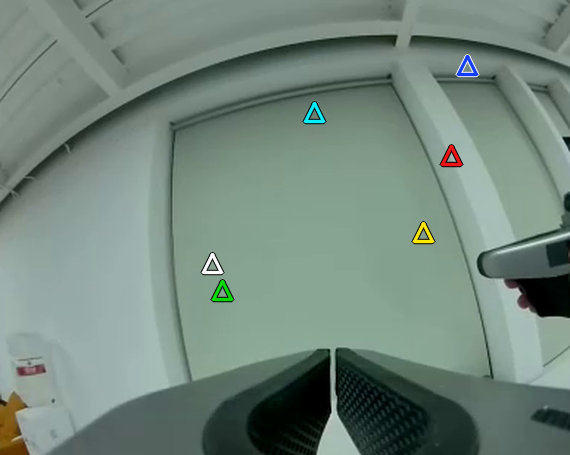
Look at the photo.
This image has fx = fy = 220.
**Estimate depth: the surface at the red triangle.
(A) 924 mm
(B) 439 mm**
(A)

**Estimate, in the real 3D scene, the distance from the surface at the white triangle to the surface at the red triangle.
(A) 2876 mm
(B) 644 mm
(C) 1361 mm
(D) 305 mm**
(C)

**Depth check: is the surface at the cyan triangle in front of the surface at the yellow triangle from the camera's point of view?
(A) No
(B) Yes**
(A)

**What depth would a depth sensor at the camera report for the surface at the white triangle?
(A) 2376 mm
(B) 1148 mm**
(B)

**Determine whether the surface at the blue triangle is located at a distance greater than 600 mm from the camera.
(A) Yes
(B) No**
(A)

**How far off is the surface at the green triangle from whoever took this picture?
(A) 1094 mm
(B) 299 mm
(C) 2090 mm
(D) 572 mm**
(A)

